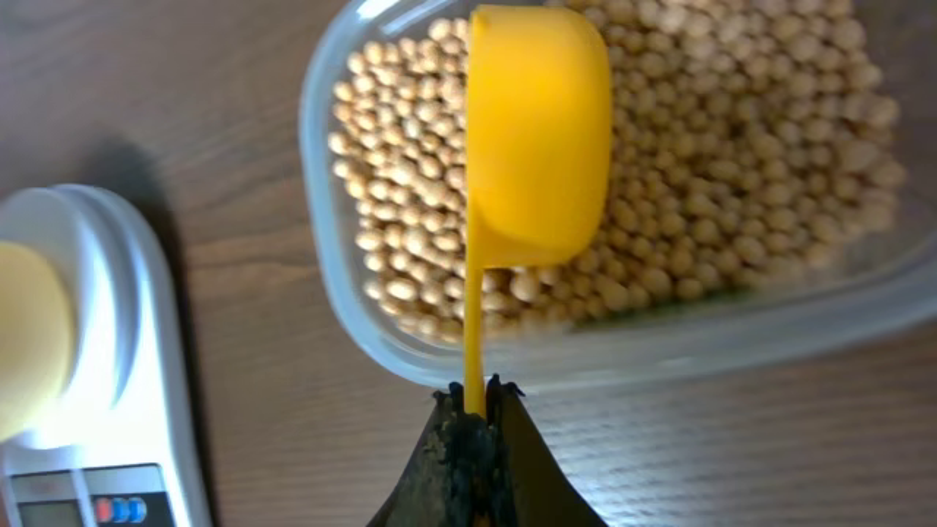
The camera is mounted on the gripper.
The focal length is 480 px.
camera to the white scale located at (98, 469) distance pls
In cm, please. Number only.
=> 25.3
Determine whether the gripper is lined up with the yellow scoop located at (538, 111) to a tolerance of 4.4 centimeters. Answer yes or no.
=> no
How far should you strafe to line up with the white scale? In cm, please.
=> left: 19.7
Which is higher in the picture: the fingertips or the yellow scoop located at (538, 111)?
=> the yellow scoop located at (538, 111)
